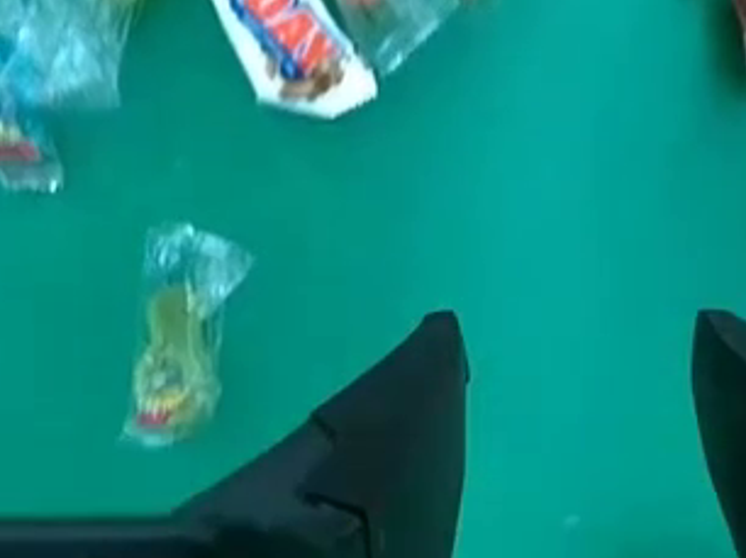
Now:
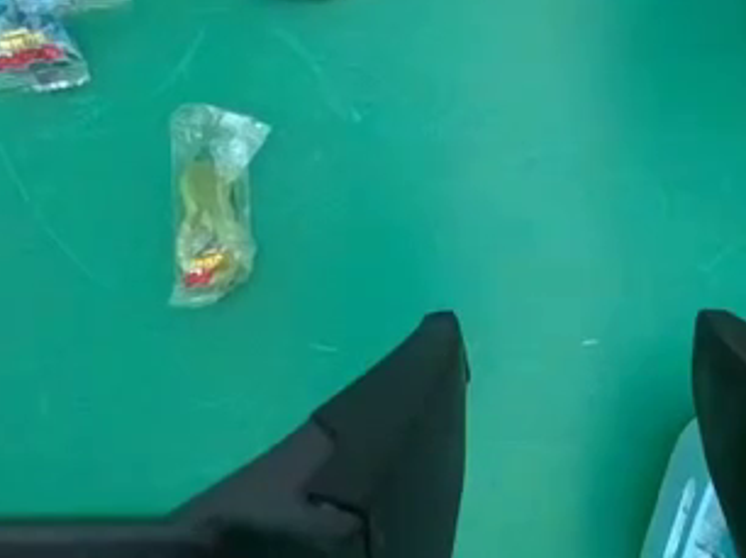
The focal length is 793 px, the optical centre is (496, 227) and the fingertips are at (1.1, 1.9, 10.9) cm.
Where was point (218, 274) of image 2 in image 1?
[176, 416]
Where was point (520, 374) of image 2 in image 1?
[503, 547]
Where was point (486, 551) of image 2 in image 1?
out of view
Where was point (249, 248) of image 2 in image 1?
[213, 392]
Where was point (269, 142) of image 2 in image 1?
[251, 275]
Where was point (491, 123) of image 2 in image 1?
[493, 274]
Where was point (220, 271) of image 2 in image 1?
[179, 414]
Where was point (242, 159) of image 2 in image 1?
[219, 293]
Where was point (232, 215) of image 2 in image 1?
[200, 355]
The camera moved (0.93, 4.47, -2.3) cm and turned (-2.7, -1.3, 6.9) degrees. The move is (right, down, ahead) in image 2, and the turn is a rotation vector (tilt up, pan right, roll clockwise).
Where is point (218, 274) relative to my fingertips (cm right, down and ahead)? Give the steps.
In image 1: (176, 416)
Lens distortion: small
With the camera's turn undone = (176, 416) rotated by (2.7, 1.3, -6.9) degrees = (222, 411)
Disparity in y = 411 - 274 = 137 px
Pixels from centre = 411 - 227 = 184 px
Depth = (focal length · move down - pixels from centre · move ahead) / disparity = (793 · 4.47 - 184 · (-2.3)) / 137 = (3544.71 - (-423.2)) / 137 = 3967.91 / 137 = 29.0 cm
Right of the camera = (x - centre x) · depth / focal length = (218 - 496) · 29.0 / 793 = -10.2 cm
Down from the camera = (y - centre y) · depth / focal length = (274 - 227) · 29.0 / 793 = 1.7 cm
From the fingertips = (right, down, depth) - fingertips = (-10.2, 1.7, 29.0) - (1.1, 1.9, 10.9) = (-11.3, -0.2, 18.1) cm
Is that point where the fingertips would close? no
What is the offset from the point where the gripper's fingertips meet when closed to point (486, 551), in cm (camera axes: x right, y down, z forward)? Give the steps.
In image 1: out of view, so can't triangulate
Depth by eye ≈ 31.1 cm
Right of the camera = (x - centre x) · depth / focal length = (486 - 496) · 31.1 / 793 = -0.4 cm
Down from the camera = (y - centre y) · depth / focal length = (551 - 227) · 31.1 / 793 = 12.7 cm
From the fingertips = (right, down, depth) - fingertips = (-0.4, 12.7, 31.1) - (1.1, 1.9, 10.9) = (-1.5, 10.8, 20.2) cm
Is that point where the fingertips would close? no
